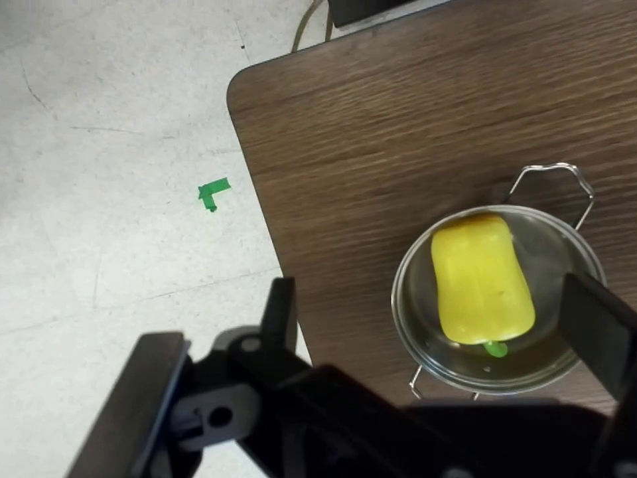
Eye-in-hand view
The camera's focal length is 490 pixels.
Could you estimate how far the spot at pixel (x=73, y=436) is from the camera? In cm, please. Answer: 141.4 cm
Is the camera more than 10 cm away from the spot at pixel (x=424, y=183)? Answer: yes
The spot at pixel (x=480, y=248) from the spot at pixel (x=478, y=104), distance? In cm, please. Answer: 8.0 cm
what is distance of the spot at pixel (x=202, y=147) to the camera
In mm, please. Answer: 1072 mm
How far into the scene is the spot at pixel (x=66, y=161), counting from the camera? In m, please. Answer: 1.156 m
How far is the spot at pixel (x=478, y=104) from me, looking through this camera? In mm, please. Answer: 243 mm
